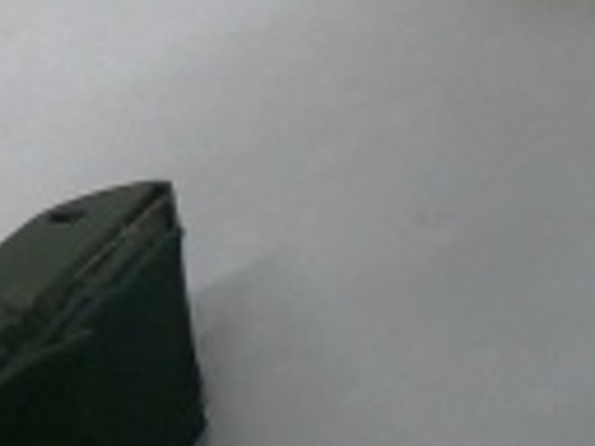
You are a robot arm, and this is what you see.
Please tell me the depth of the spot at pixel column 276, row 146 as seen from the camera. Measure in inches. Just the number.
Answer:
6.0
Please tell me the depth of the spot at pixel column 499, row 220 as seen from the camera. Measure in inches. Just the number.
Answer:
5.5
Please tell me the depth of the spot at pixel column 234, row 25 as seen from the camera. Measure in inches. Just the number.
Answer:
6.4
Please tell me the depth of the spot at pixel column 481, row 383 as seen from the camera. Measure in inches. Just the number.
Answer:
5.2
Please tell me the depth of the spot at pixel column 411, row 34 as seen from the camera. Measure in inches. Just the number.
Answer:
6.2
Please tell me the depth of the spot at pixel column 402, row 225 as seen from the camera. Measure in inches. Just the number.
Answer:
5.6
